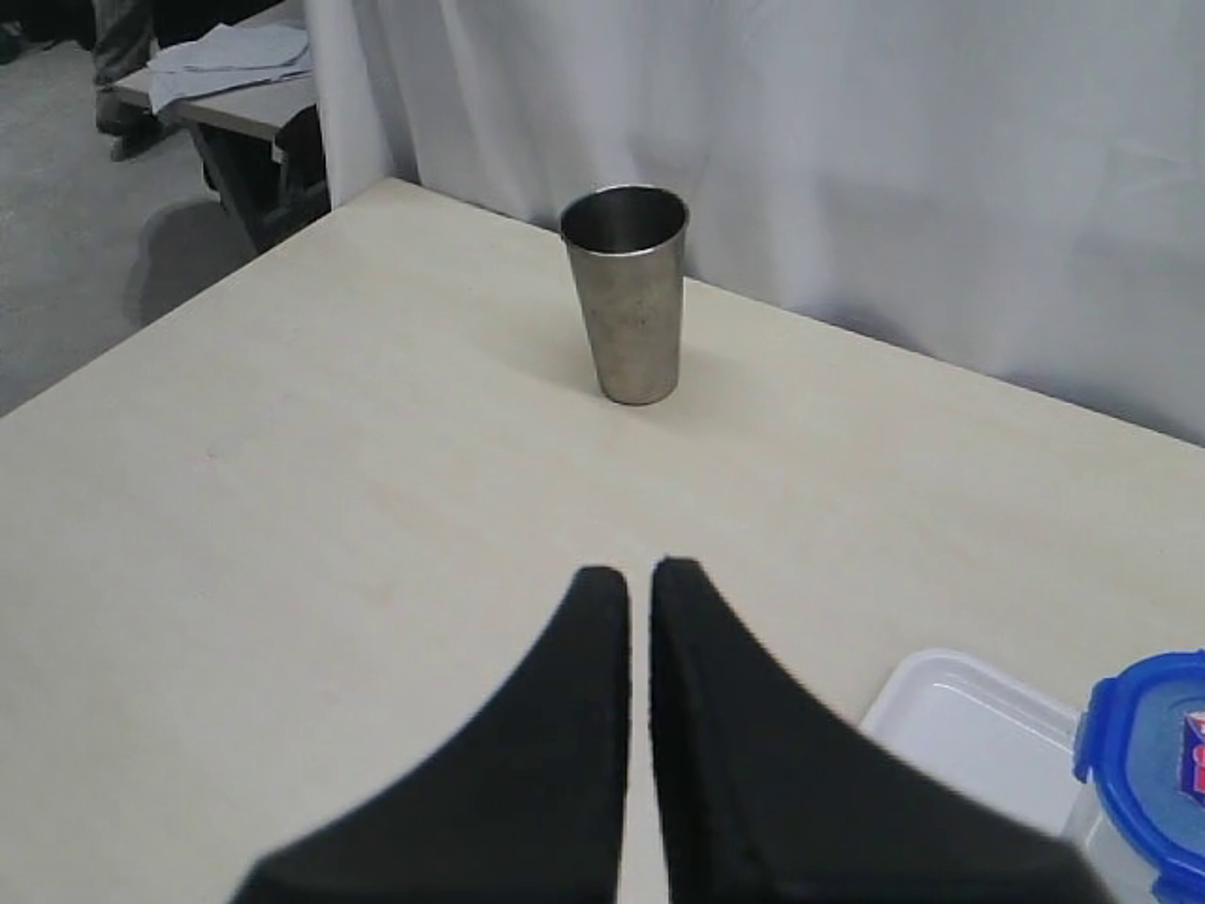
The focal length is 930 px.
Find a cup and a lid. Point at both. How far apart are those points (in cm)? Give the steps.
Cup: pixel (626, 230), depth: about 69.3 cm
Lid: pixel (1140, 742), depth: about 30.8 cm
Offset across the image: about 29.2 cm
Depth offset = 69.3 - 30.8 = 38.5 cm
Straight-line distance = sqrt(offset across the image^2 + depth offset^2) = sqrt(29.2^2 + 38.5^2) = 48.3 cm
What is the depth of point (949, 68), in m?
0.601
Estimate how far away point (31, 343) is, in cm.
226.6
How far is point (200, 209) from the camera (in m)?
2.678
